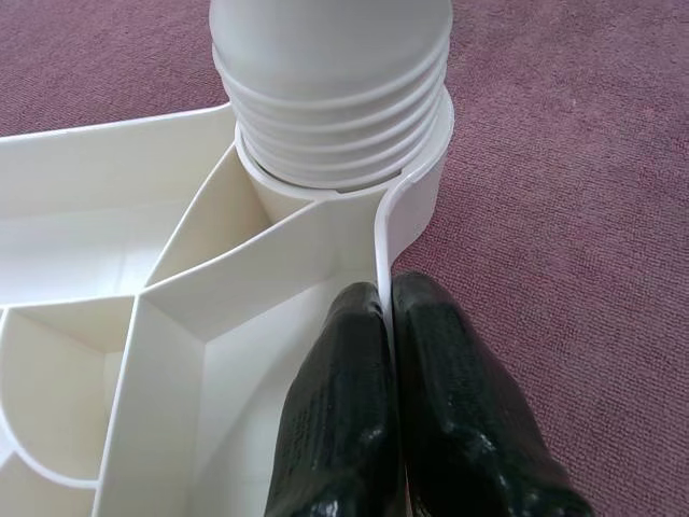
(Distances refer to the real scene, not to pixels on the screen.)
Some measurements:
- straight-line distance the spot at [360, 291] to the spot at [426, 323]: 2cm
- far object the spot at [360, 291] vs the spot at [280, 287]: the spot at [280, 287]
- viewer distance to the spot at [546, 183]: 15cm
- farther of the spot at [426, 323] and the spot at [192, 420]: the spot at [192, 420]
